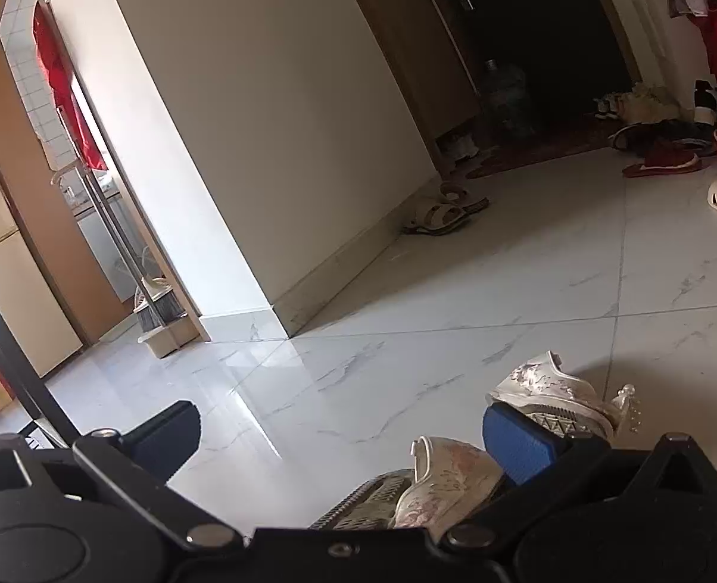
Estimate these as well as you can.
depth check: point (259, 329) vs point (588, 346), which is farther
point (259, 329)
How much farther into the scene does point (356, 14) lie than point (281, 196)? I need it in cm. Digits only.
34.7
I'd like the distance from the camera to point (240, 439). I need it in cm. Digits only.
76.4
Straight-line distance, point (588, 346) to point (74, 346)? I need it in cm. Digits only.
260.4
